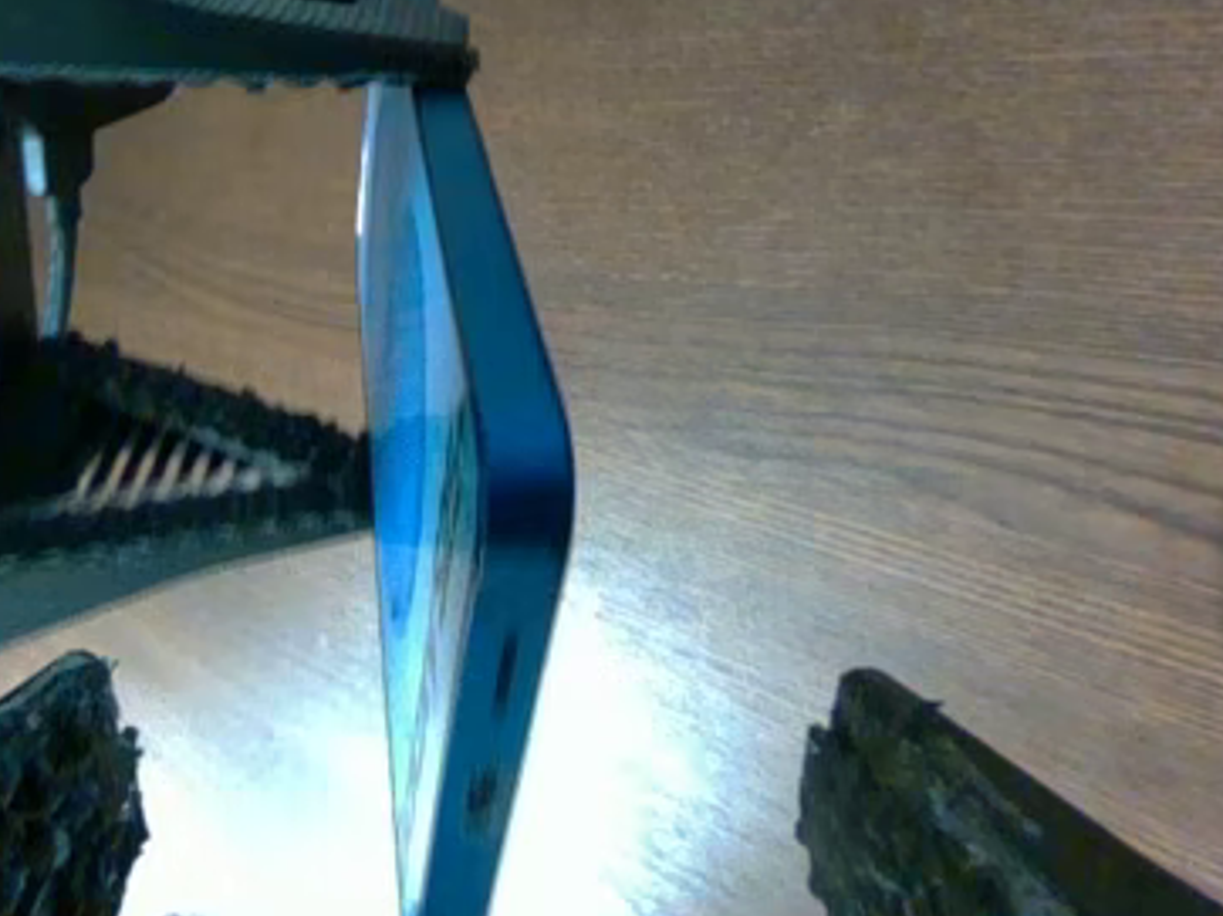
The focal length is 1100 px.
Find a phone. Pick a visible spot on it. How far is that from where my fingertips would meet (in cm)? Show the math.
Where the fingertips would meet: at (478, 717), depth ≈ 9.5 cm
Phone: at (471, 437), depth ≈ 8.2 cm
Forward = object depth - fingertip depth = 8.2 - 9.5 = -1.3 cm
Right of the fingertips ≈ 0.0 cm
Down from the fingertips ≈ -2.6 cm
Total distance = √(forward² + right² + down²) = √((-1.3)² + 0.0² + (-2.6)²) = 2.9 cm
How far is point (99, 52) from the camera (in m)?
0.124
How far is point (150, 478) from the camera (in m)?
0.183
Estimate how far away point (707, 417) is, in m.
0.318
